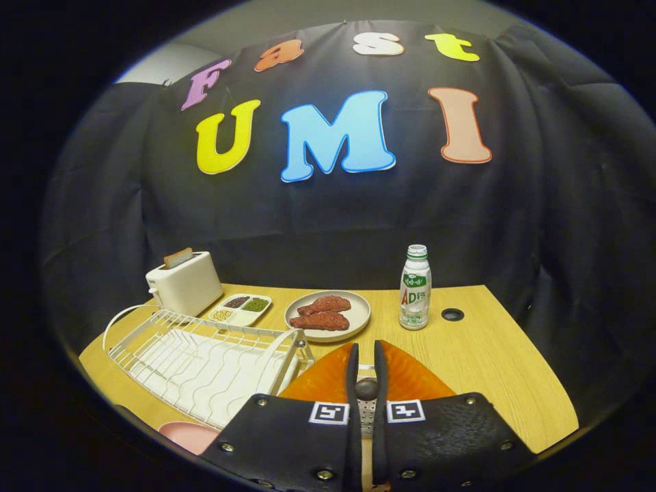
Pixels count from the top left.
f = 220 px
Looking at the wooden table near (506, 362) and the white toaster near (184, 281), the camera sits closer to the wooden table.
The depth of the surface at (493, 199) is 49 centimetres.
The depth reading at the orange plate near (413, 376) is 9 centimetres.
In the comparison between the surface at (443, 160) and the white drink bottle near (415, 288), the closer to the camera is the white drink bottle near (415, 288).
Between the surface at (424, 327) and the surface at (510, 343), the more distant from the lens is the surface at (424, 327).
